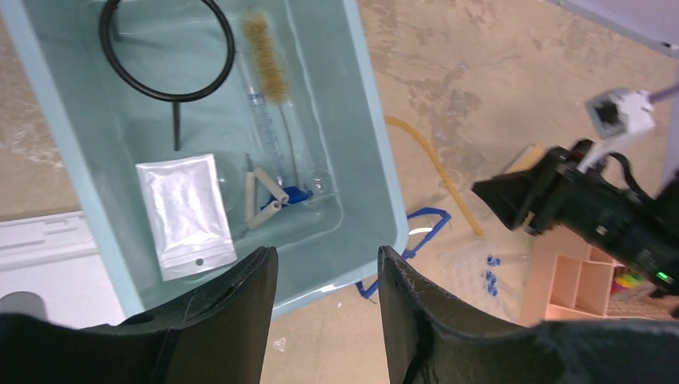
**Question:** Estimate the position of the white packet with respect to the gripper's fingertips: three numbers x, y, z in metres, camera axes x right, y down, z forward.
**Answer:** -0.128, -0.031, 0.134

